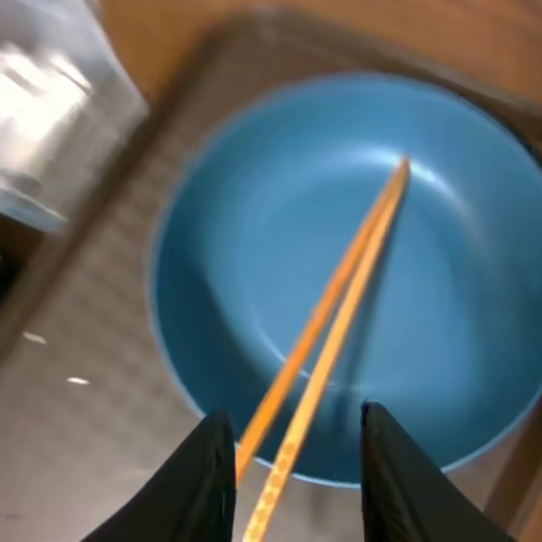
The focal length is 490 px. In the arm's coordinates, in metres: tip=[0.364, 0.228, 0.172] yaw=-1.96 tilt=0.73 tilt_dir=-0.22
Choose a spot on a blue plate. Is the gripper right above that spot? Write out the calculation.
Blue plate: at (456, 331)
Going straight down, the gripper lands at: (337, 428)
Error right in the image: about 0.065 m
Error up in the image: about 0.050 m
Image right, in the arm's axes = (cos(yaw), sin(yaw)) = (cos(-1.96), sin(-1.96)) = (-0.379, -0.925)
Image up, in the arm's axes = (-sin(yaw), cos(yaw)) = (0.925, -0.379)
Move = error right * image right + error up * image up = 0.065 * (-0.379, -0.925) + 0.050 * (0.925, -0.379) = (0.022, -0.079) m
Goal = tip + move = (0.364, 0.228) + (0.022, -0.079) = (0.386, 0.149) m
Length of the move = sqrt(0.022^2 + (-0.079)^2) = 0.082 m
Lined up (within 0.02 m)? 0.082 >= 0.02, so no
